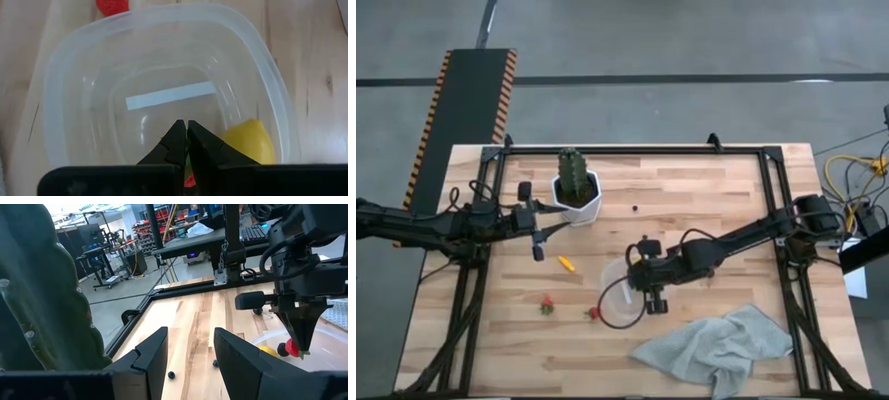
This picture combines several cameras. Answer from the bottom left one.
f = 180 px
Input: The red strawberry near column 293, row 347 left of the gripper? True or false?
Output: false
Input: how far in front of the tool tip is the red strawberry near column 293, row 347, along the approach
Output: 7.4 in in the pointing direction.
